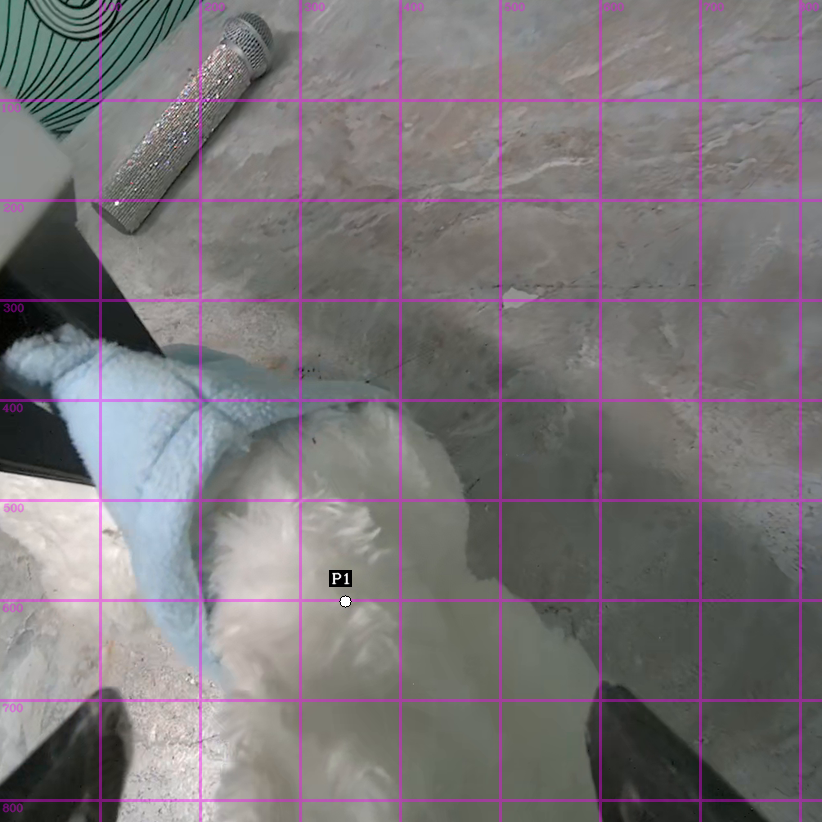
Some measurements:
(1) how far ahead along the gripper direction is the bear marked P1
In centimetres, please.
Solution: 2.4 cm.
